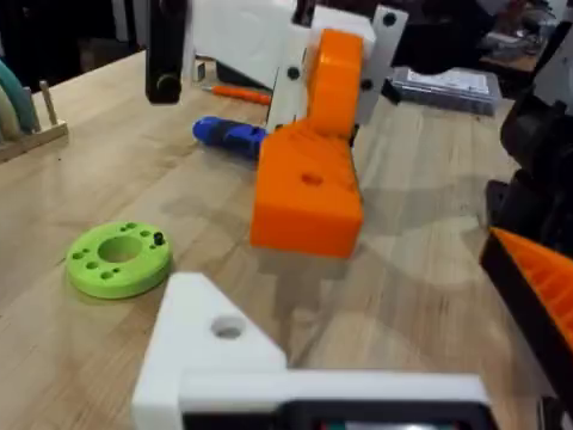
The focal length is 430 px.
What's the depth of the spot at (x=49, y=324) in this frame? The camera is 34.1 cm from the spot at (x=49, y=324).
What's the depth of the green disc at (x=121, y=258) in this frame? The camera is 40.3 cm from the green disc at (x=121, y=258).
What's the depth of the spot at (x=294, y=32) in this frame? The camera is 27.2 cm from the spot at (x=294, y=32).
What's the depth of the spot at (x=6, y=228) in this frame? The camera is 43.0 cm from the spot at (x=6, y=228).
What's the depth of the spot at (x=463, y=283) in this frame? The camera is 42.1 cm from the spot at (x=463, y=283).
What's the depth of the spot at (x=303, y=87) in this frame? The camera is 28.3 cm from the spot at (x=303, y=87).
